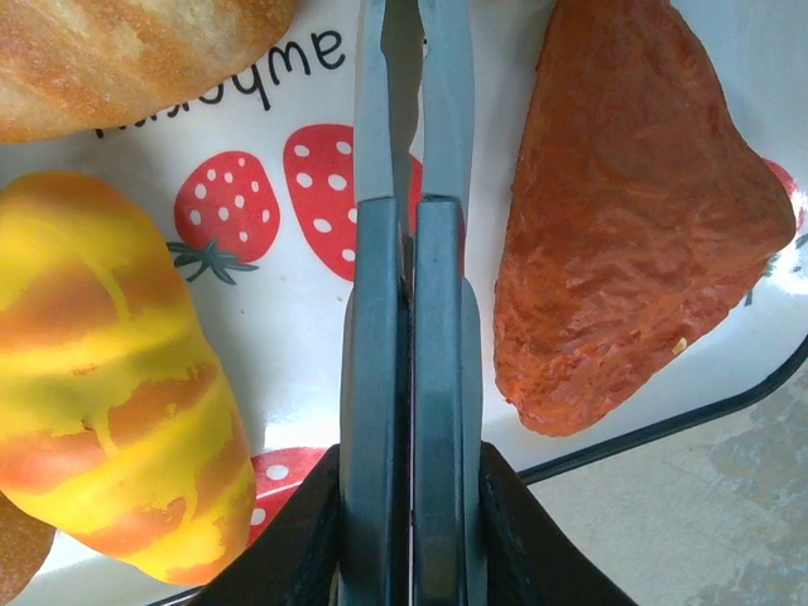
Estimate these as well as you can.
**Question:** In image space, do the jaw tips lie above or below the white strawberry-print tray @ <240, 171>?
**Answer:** Below

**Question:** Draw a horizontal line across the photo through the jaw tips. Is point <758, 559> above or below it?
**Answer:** Below

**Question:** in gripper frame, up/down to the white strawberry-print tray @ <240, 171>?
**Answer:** 3.7 cm up

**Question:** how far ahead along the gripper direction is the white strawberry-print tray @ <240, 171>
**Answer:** 8.6 cm

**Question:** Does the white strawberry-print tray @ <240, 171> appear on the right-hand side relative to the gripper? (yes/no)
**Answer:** No

